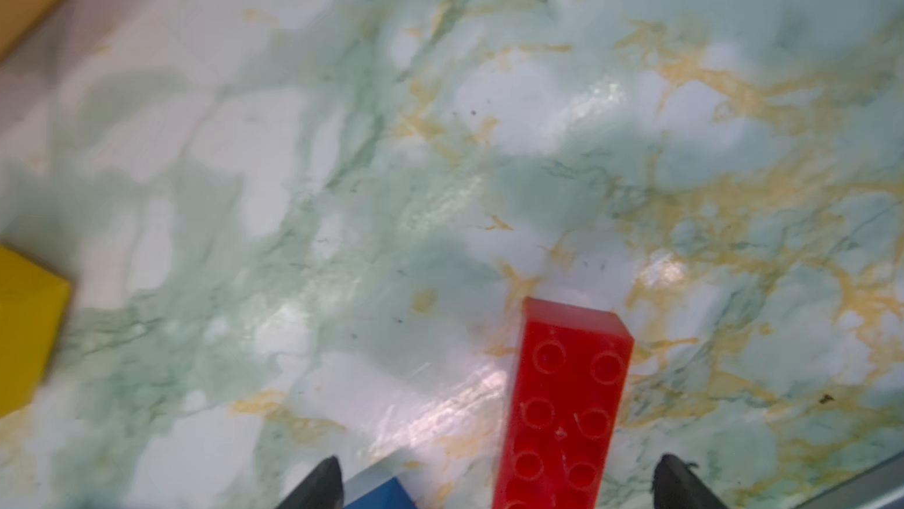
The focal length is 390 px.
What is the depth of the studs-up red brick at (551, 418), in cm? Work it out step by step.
True size ≈ 3.0 cm
Edge pixels: (510, 411), (612, 429)
Apparent size = sqrt((612 - 510)^2 + (429 - 411)^2) = 104 px
Depth = focal length * true size / apparent size = 390 * 3.0 / 104 = 11.2 cm
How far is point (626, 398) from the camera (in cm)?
13.4
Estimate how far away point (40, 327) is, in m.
0.127
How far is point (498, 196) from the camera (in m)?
0.123
